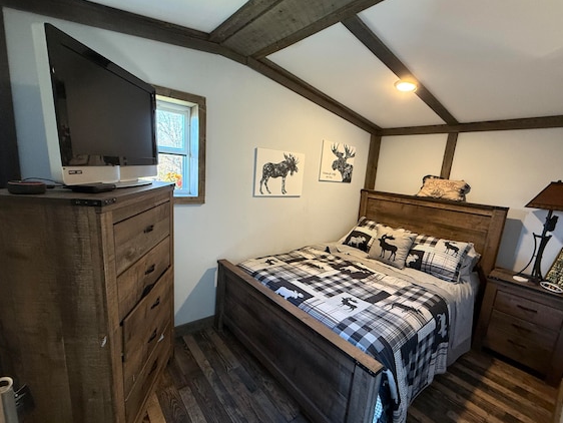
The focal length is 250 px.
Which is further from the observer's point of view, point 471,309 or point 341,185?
point 341,185

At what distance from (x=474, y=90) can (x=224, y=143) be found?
2.08 m

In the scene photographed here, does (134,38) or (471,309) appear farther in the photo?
(471,309)

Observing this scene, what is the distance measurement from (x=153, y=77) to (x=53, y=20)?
50cm

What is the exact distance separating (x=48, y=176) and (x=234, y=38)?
4.89 feet

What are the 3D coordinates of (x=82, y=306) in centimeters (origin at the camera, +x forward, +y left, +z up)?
(95, 72, -35)

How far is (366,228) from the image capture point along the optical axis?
9.73 feet

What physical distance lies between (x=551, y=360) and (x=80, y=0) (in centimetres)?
398

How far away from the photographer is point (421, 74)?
6.32ft

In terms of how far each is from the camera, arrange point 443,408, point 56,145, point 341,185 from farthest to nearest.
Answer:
point 341,185 > point 443,408 > point 56,145

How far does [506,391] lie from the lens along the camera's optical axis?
1.72 m

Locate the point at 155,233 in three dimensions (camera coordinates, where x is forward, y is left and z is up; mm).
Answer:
(1424, 679, -124)

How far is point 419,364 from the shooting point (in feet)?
4.87

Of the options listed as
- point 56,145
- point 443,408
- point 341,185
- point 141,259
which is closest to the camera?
point 56,145

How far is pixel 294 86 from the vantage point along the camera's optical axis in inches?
97.8

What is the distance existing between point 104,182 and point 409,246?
8.08 ft

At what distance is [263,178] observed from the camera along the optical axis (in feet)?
8.04

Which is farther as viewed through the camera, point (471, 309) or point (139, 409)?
point (471, 309)

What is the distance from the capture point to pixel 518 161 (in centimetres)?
233

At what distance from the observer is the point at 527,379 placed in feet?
6.06

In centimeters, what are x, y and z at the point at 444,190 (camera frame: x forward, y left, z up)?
(269, -181, 22)

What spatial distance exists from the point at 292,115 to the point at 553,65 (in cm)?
189

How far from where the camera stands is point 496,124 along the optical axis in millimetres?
2419
